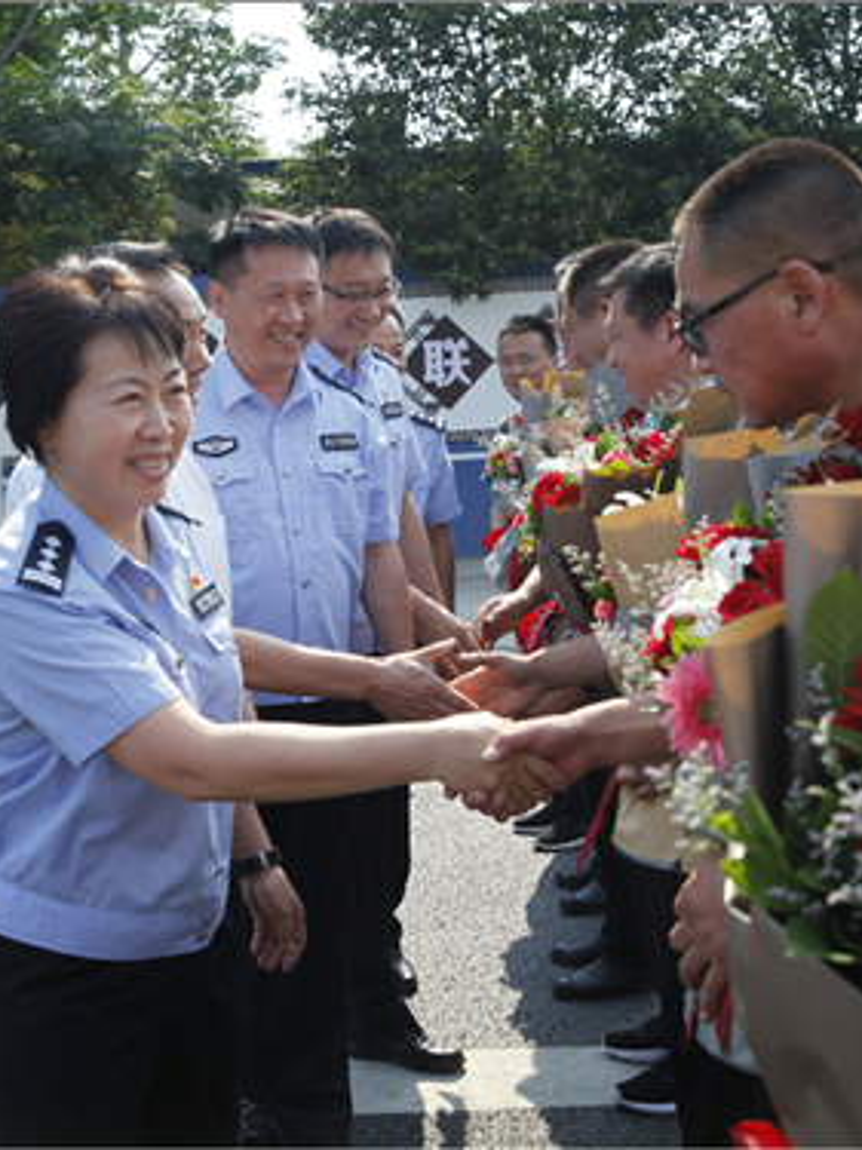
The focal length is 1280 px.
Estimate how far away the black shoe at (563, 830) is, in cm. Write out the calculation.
Opposite edges: (535, 839), (587, 829)
Real span parallel to the image plane ~ 21.3 cm
Apparent span = sqrt((587 - 535)**2 + (839 - 829)**2) = 53 px
Depth = focal length * real span / apparent span = 1280 * 21.3 / 53 = 514.4 cm
